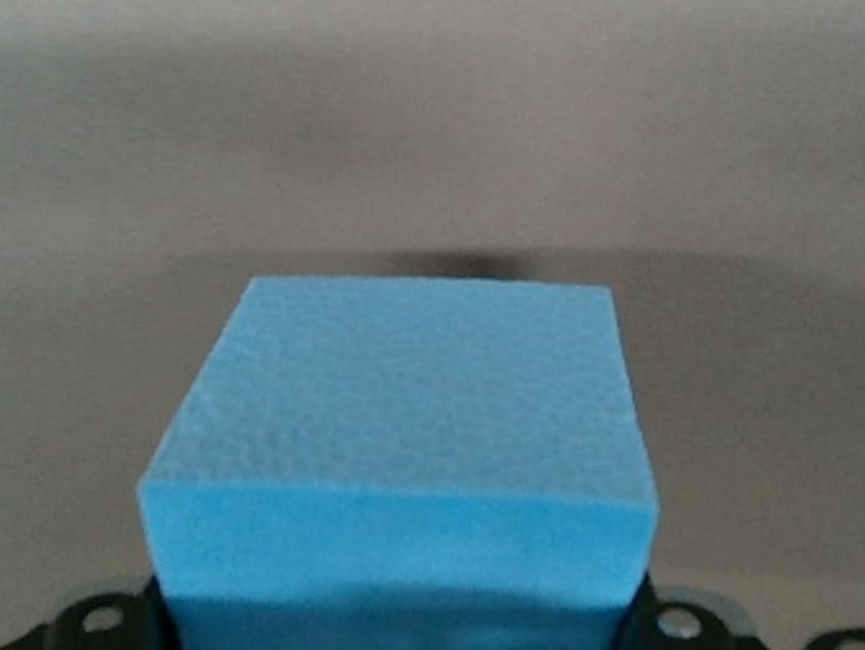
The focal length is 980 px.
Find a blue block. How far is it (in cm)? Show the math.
Location: (400, 494)
Edge pixels: (147, 538), (651, 538)
Span in pixels = 651 − 147 = 504 px
Actual span ≈ 6.0 cm
Distance = focal length × actual span / span in pixels = 980 × 6.0 / 504 = 11.7 cm
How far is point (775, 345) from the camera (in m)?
0.184
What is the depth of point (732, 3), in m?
0.167
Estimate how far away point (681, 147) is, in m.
0.173
